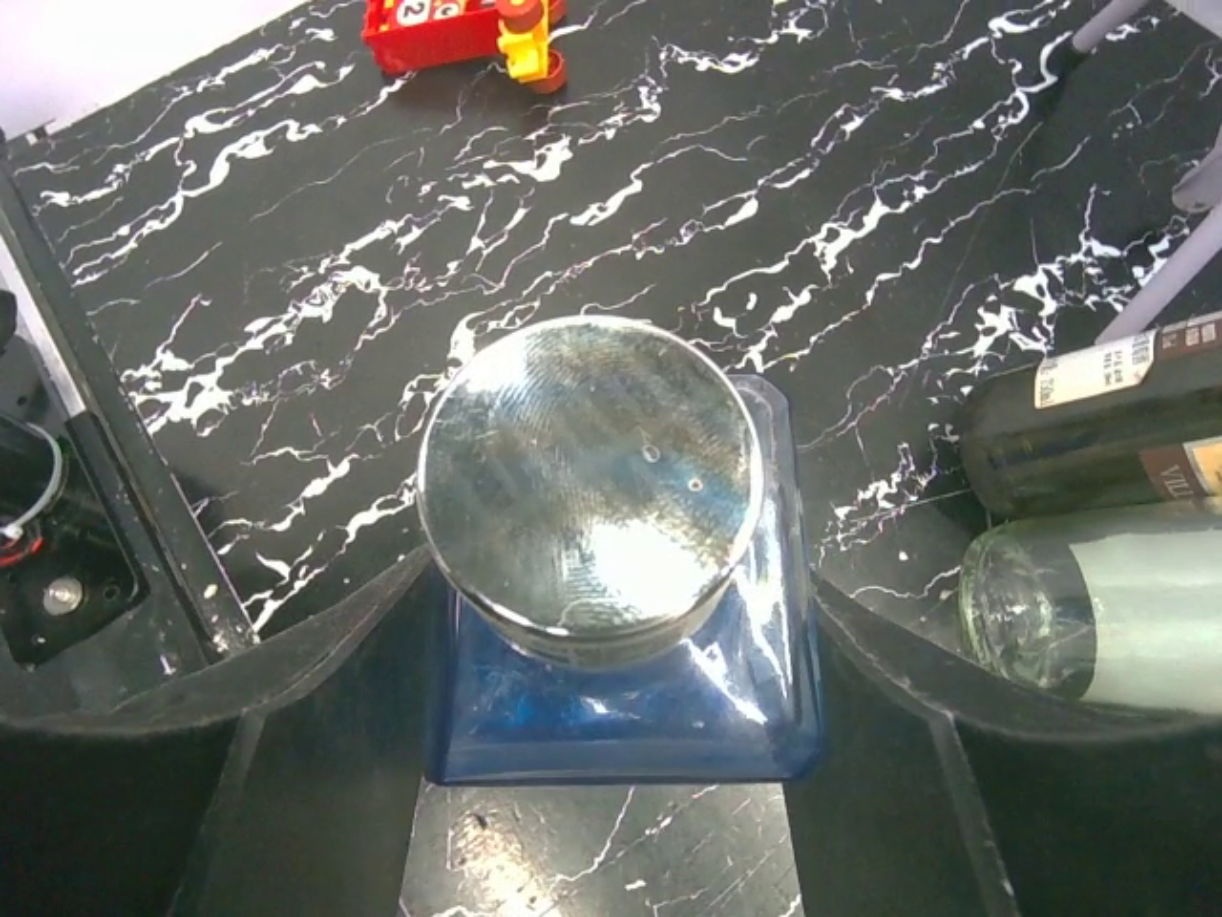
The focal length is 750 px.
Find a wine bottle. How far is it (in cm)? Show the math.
Position in the image: (1110, 425)
Endpoints: (1087, 350), (1104, 506)
Span in the image = sqrt((1104 - 1087)^2 + (506 - 350)^2) = 157 px
True span ≈ 6.7 cm
Distance = focal length * true span / span in the image = 750 * 6.7 / 157 = 32.0 cm
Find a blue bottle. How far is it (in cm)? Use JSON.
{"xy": [631, 629], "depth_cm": 9.1}
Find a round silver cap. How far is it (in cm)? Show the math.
Position in the image: (592, 467)
Endpoints: (502, 632), (671, 335)
Span in the image = sqrt((671 - 502)^2 + (632 - 335)^2) = 342 px
True span ≈ 4.8 cm
Distance = focal length * true span / span in the image = 750 * 4.8 / 342 = 10.5 cm
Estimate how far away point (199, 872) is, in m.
0.063
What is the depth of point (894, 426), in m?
0.403
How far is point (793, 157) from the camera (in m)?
0.472
